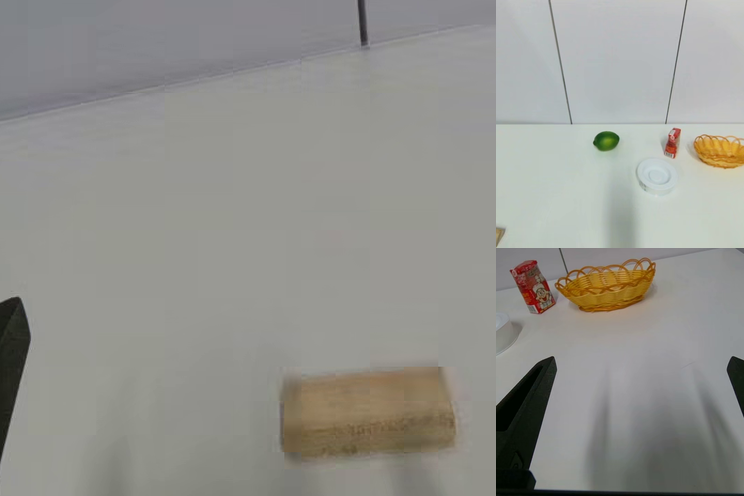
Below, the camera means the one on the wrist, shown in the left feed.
Find the true width of the flat tan wooden block located at <366, 410>.
1. 33 millimeters 2. 5 millimeters 3. 17 millimeters 4. 9 millimeters
1.
How much length does the flat tan wooden block located at <366, 410> have?
1. 212 millimeters 2. 114 millimeters 3. 33 millimeters 4. 61 millimeters
4.
